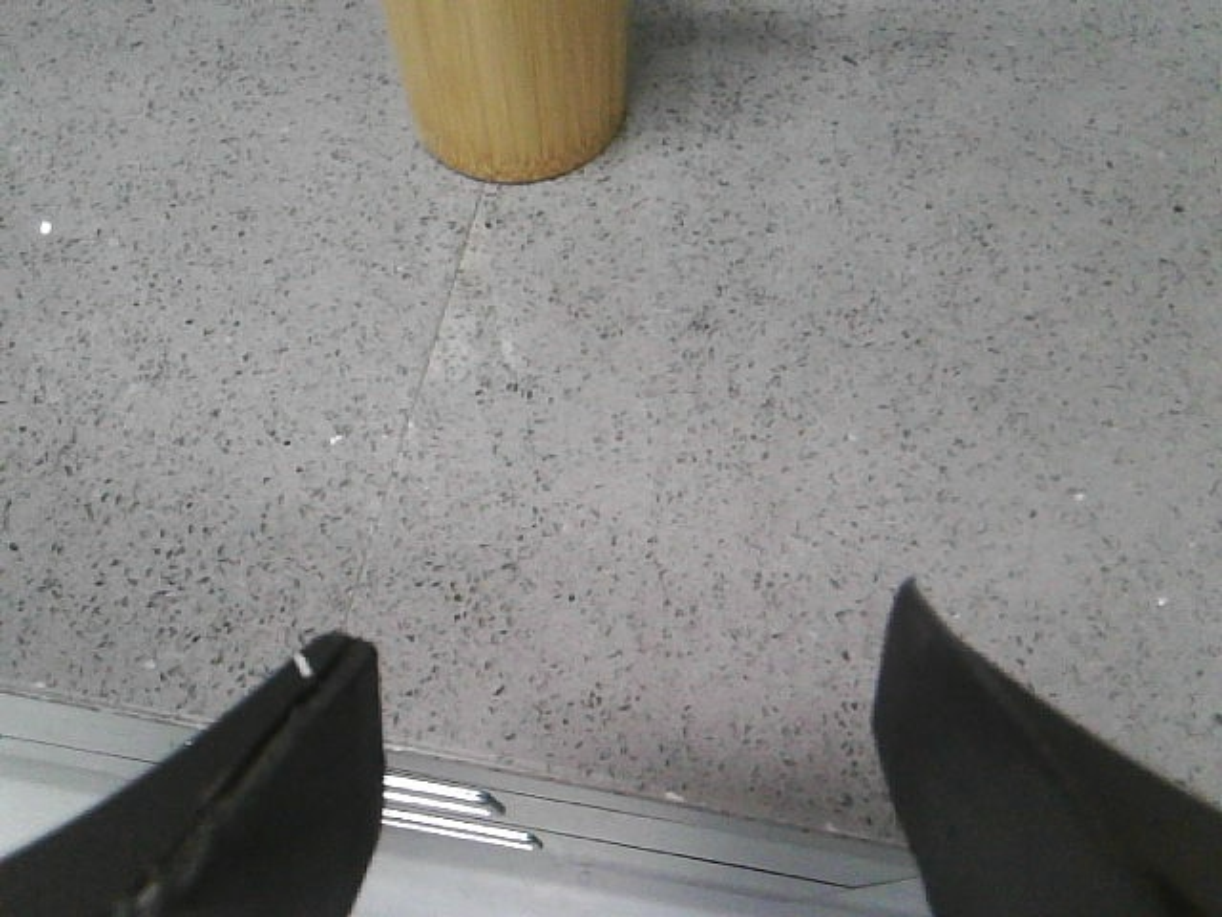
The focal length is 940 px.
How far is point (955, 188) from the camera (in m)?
0.330
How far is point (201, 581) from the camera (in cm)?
26.9
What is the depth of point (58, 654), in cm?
26.0
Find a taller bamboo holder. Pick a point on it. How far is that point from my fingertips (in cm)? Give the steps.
Where the fingertips would meet: at (629, 694), depth ≈ 11.7 cm
Taller bamboo holder: at (516, 81), depth ≈ 29.5 cm
Ahead = object depth − fingertip depth = 29.5 − 11.7 = 17.8 cm
Right of the fingertips ≈ -3.1 cm
Down from the fingertips ≈ -14.3 cm
Distance = √(ahead² + right² + down²) = √(17.8² + (-3.1)² + (-14.3)²) = 23.0 cm
